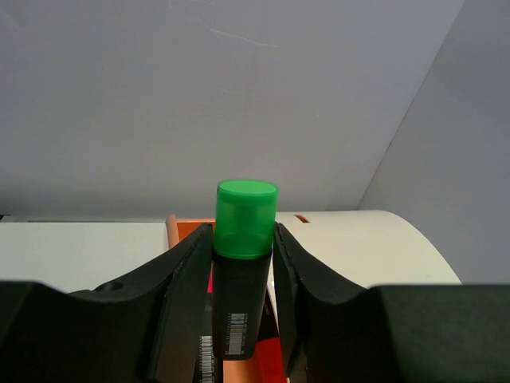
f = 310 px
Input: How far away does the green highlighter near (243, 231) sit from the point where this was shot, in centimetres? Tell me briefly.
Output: About 13.0 cm.
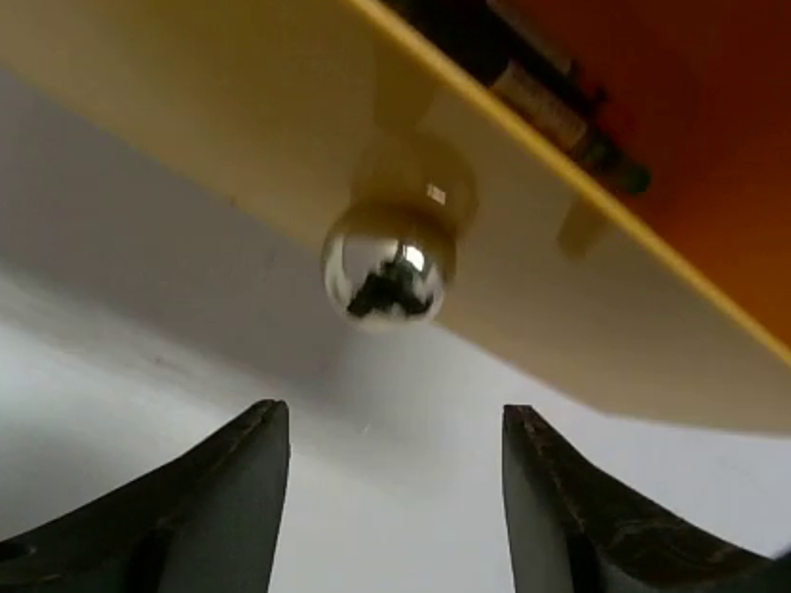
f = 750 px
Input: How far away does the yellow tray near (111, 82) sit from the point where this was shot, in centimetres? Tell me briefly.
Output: About 12.8 cm.
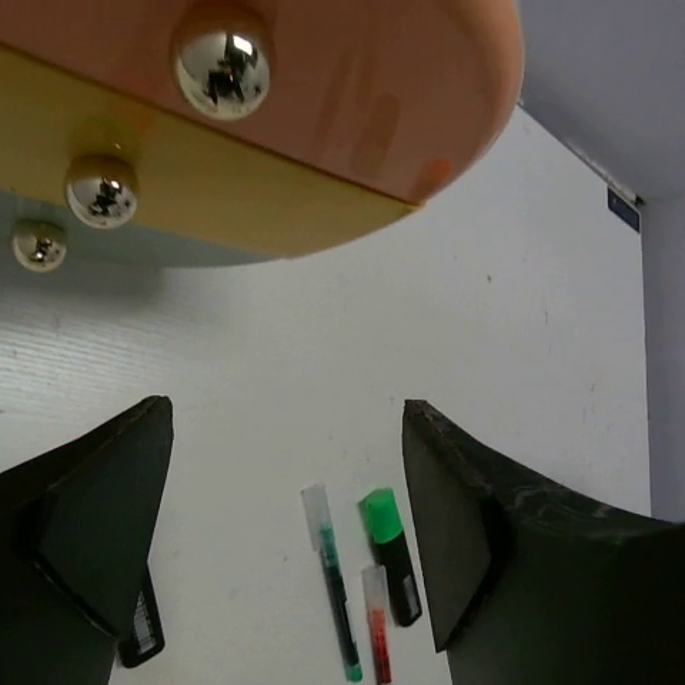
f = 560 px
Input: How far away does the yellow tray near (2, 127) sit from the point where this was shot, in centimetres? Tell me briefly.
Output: About 15.4 cm.
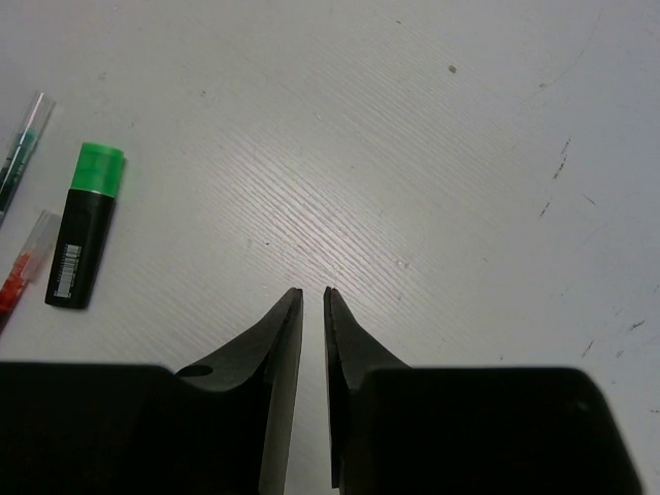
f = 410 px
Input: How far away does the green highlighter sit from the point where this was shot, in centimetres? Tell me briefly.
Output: About 25.0 cm.
